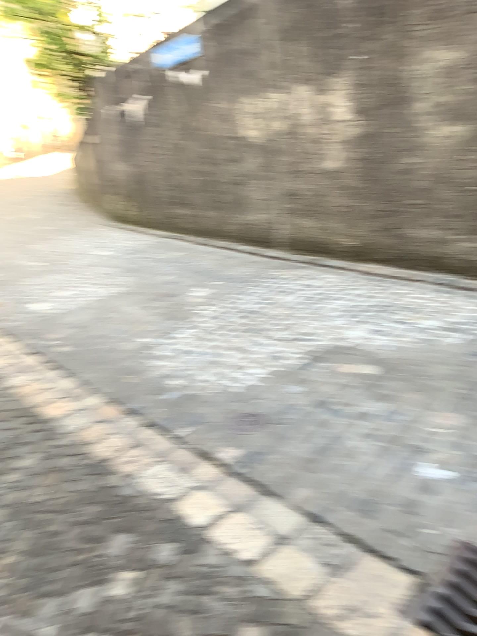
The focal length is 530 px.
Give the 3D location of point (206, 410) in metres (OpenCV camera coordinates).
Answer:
(-0.17, 0.47, 2.66)

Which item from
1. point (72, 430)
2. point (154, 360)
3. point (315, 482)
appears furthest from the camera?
point (154, 360)

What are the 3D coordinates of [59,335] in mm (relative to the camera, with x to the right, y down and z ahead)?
(-1355, 145, 3988)

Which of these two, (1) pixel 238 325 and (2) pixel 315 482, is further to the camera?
(1) pixel 238 325

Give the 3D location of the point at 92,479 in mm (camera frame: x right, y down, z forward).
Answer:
(-612, 678, 2197)

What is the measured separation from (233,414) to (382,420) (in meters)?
0.70

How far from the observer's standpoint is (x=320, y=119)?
4.60 metres

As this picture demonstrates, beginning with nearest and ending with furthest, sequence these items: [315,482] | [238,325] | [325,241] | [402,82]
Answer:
1. [315,482]
2. [238,325]
3. [402,82]
4. [325,241]

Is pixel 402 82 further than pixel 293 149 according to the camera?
No

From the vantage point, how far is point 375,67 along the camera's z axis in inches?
160

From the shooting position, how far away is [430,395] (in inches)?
97.8

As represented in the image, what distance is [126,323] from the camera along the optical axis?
4.04 meters

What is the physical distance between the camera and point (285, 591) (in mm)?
1537

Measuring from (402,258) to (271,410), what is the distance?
224 cm

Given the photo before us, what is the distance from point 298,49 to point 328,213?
1450 mm

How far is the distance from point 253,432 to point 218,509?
526 millimetres

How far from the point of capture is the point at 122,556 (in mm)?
1771

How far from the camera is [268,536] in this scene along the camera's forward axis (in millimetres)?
1768

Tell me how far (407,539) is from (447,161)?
291 cm

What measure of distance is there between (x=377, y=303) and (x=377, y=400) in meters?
1.32

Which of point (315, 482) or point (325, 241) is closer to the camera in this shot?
point (315, 482)

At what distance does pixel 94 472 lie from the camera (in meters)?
2.25

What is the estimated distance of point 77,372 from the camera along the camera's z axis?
3.31 metres
